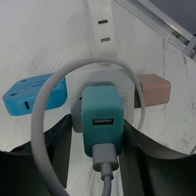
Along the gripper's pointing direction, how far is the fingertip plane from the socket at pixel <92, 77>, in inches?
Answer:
about 0.6 in
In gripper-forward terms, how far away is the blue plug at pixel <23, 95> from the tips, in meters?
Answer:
about 0.009 m
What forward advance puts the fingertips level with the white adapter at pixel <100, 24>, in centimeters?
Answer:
about 4.1 cm
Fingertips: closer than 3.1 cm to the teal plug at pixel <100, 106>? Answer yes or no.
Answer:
no
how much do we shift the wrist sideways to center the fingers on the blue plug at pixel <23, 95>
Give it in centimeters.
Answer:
left 6.1 cm
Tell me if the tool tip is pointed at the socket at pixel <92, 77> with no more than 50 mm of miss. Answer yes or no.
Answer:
yes
